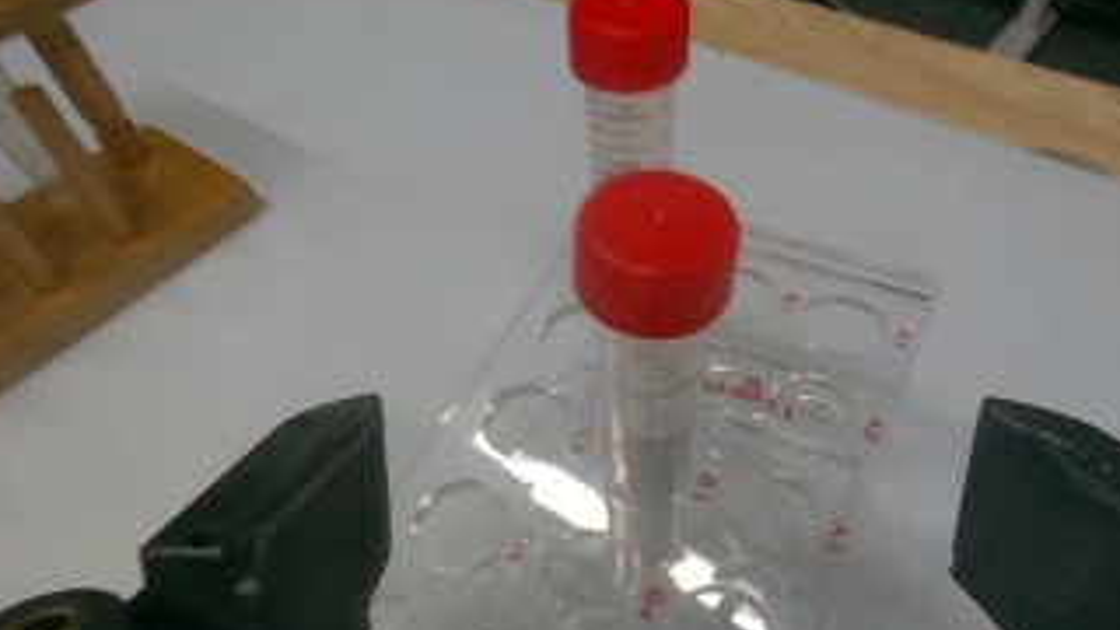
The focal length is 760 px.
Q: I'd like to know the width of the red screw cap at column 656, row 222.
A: About 0.8 in.
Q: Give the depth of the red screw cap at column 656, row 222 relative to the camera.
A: About 3.6 in.
